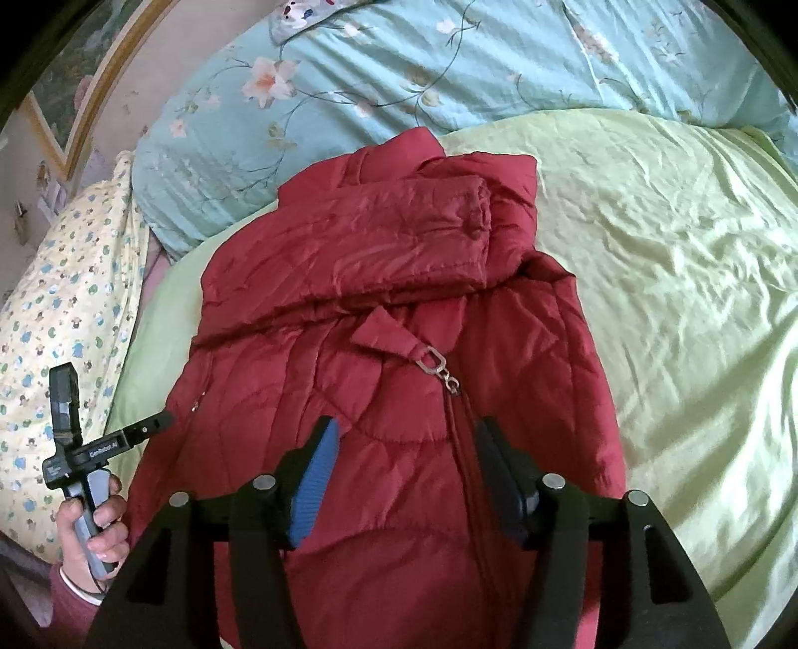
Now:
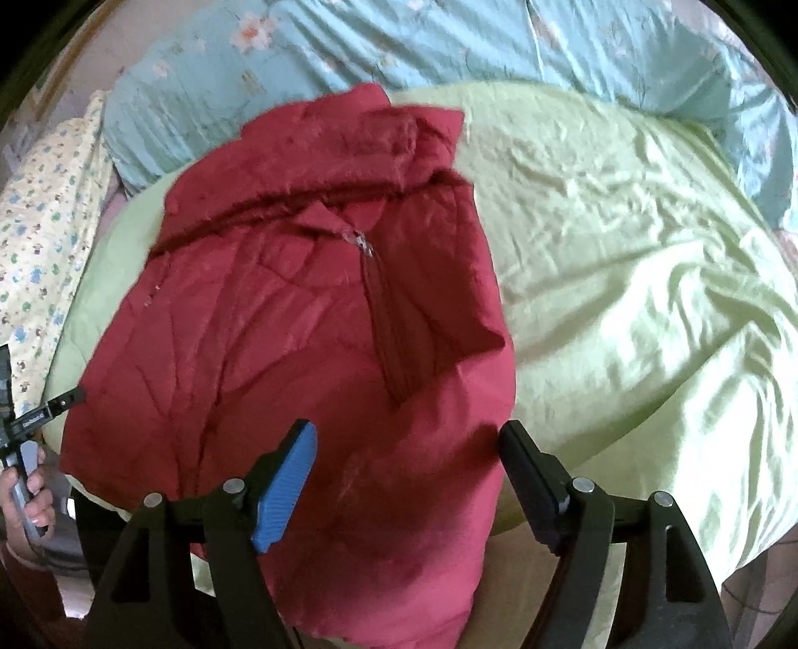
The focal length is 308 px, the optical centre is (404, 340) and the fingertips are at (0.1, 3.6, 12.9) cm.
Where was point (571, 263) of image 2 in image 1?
[693, 385]
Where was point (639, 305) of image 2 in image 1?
[758, 436]
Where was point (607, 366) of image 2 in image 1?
[718, 529]
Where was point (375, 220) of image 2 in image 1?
[455, 334]
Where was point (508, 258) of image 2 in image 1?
[624, 387]
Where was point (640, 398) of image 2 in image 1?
[741, 555]
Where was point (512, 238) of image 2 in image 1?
[625, 353]
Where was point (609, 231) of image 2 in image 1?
[725, 322]
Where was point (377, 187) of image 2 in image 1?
[454, 286]
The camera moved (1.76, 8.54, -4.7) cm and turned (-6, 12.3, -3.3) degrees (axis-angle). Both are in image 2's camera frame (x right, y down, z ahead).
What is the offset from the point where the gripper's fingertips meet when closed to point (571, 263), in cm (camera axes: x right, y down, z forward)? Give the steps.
In image 1: (693, 385)
Lens distortion: too large to triangulate
Estimated depth ≈ 21.5 cm
Right of the camera ≈ 13.5 cm
Down from the camera ≈ -6.2 cm
From the fingertips = (right, down, depth) − fingertips = (13.5, -6.2, 21.5) − (0.1, 3.6, 12.9) = (13.4, -9.8, 8.6) cm
Is that point where the fingertips would close? no
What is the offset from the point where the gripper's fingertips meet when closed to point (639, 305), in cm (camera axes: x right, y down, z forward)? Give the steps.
In image 1: (758, 436)
Lens distortion: too large to triangulate
Estimated depth ≈ 17.4 cm
Right of the camera ≈ 17.1 cm
Down from the camera ≈ -2.6 cm
From the fingertips = (right, down, depth) − fingertips = (17.1, -2.6, 17.4) − (0.1, 3.6, 12.9) = (17.0, -6.2, 4.5) cm
Is that point where the fingertips would close? no
